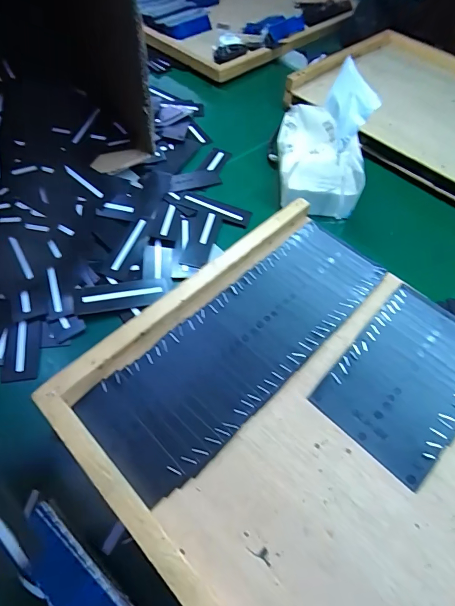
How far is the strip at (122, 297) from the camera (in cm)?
36.8
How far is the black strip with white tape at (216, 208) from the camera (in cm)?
45.4
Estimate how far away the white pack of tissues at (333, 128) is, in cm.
44.8
